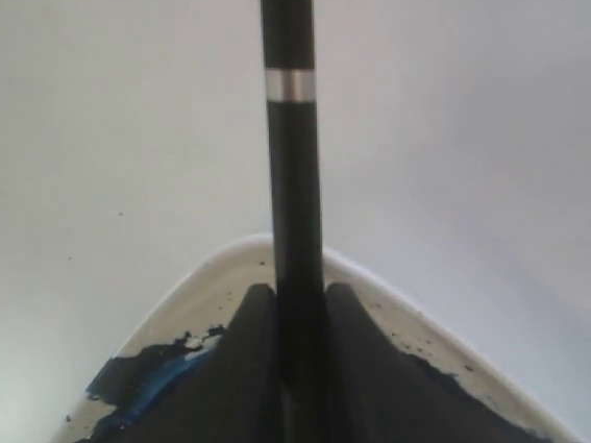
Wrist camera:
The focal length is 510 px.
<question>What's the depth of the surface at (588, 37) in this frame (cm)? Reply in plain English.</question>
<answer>Approximately 11.7 centimeters.</answer>
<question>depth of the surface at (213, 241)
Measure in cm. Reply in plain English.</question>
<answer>It's roughly 17.6 centimeters from the lens.</answer>
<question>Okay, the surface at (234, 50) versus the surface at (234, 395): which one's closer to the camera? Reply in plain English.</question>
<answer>The surface at (234, 395), it seems.</answer>
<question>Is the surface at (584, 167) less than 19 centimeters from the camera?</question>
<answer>yes</answer>
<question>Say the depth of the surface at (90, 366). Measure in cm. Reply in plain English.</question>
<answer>21.9 centimeters or so.</answer>
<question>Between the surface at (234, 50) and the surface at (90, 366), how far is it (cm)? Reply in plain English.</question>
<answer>Straight line: 14.6 centimeters.</answer>
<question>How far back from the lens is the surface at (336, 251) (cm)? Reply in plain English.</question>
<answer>15.8 centimeters from the camera.</answer>
